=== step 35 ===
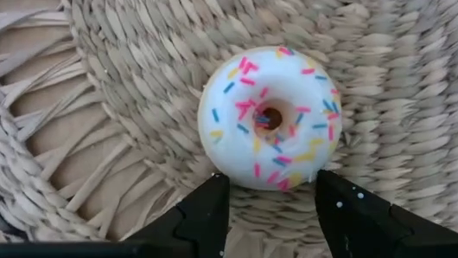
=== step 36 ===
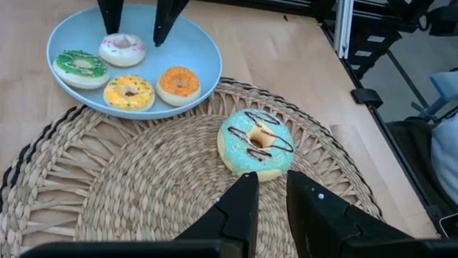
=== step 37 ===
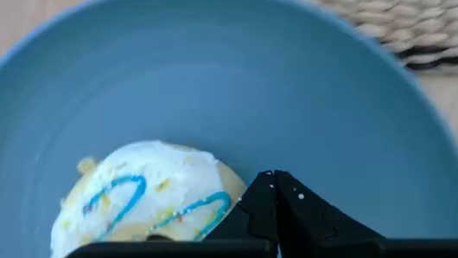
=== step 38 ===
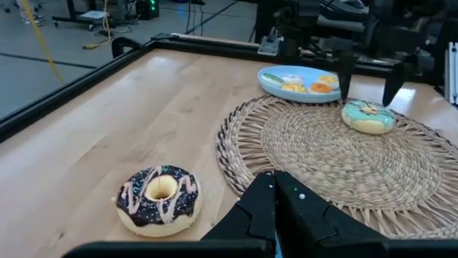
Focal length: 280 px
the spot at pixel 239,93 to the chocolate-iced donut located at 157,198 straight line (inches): 12
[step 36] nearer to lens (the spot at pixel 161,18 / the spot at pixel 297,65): spot at pixel 161,18
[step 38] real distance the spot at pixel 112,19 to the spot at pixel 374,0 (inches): 177
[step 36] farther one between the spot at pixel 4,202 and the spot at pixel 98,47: spot at pixel 98,47
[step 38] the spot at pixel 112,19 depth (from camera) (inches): 167
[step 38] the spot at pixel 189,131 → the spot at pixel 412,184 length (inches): 12
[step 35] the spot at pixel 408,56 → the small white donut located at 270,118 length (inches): 2
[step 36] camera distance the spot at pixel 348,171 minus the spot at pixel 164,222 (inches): 3
